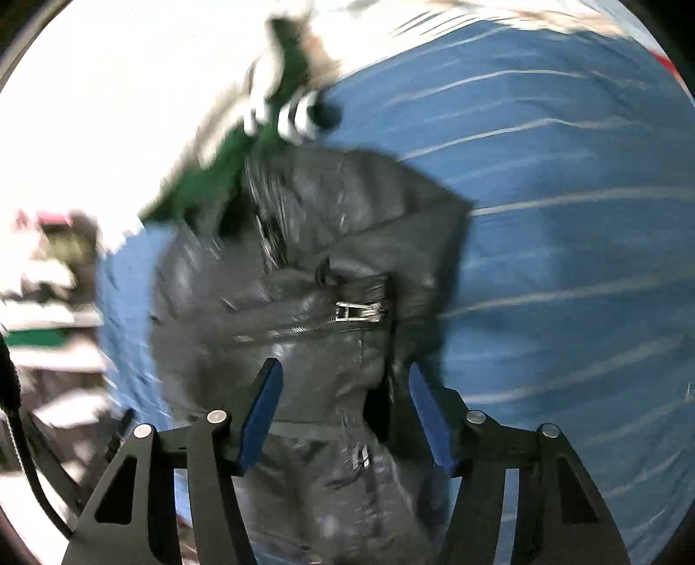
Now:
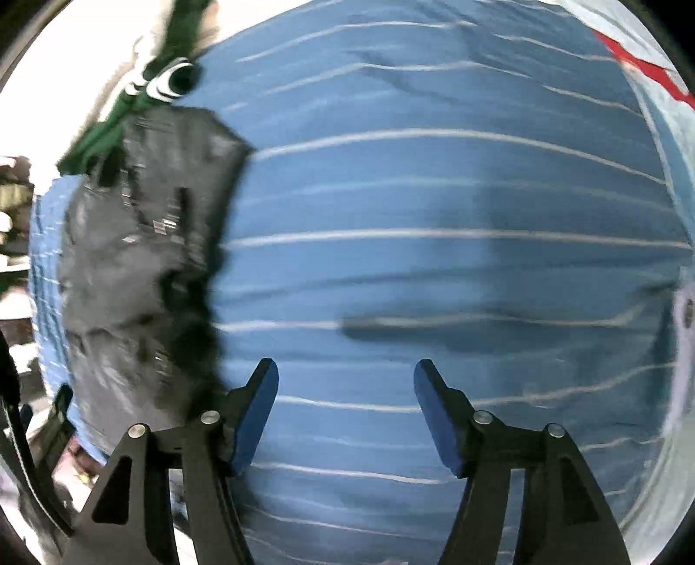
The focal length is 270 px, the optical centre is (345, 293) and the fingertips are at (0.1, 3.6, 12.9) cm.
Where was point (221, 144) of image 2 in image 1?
[429, 195]
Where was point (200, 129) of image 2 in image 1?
[389, 176]
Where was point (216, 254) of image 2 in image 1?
[442, 324]
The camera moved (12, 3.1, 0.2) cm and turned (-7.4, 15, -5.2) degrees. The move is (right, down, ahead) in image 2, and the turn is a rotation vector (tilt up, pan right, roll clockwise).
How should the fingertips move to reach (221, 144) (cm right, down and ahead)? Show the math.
In image 1: (429, 195)
Lens distortion: too large to triangulate
Depth ≈ 17.1 cm
Right of the camera ≈ -9.7 cm
Down from the camera ≈ -11.6 cm
Offset = (right, down, depth) - fingertips = (-9.7, -11.6, 17.1) - (0.1, 3.6, 12.9) = (-9.8, -15.2, 4.2) cm
Between the fingers? no
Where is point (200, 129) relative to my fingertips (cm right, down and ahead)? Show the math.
In image 1: (389, 176)
Lens distortion: too large to triangulate
Depth ≈ 17.2 cm
Right of the camera ≈ -12.2 cm
Down from the camera ≈ -13.9 cm
Offset = (right, down, depth) - fingertips = (-12.2, -13.9, 17.2) - (0.1, 3.6, 12.9) = (-12.3, -17.5, 4.3) cm
Between the fingers? no
